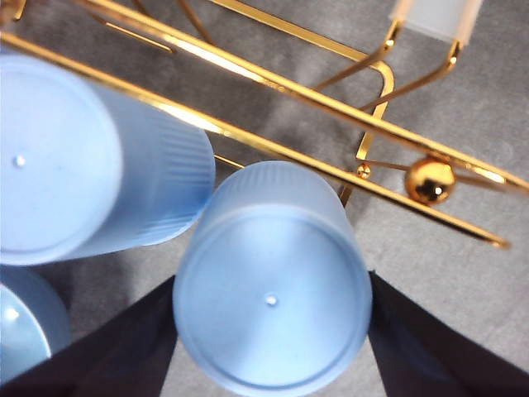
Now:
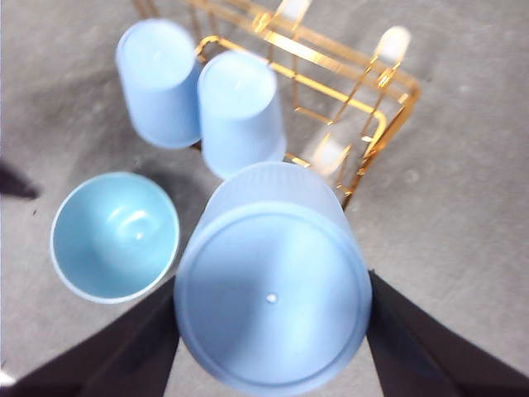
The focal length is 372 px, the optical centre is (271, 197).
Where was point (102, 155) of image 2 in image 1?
out of view
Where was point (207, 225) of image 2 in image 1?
moved
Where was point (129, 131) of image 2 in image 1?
out of view
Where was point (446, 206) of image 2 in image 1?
[492, 221]
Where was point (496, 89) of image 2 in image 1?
out of view
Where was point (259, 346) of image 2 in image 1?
moved
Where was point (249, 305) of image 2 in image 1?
moved
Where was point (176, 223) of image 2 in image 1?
[43, 337]
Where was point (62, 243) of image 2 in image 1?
out of view
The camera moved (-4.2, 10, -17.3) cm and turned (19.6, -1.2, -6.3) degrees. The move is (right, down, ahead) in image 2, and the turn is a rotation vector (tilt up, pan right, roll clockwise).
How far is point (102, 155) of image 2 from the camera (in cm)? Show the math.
In image 1: out of view, so can't triangulate
Estimated depth ≈ 41.8 cm
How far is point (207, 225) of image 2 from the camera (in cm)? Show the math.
In image 1: it moved, so can't triangulate
Estimated depth ≈ 10.1 cm
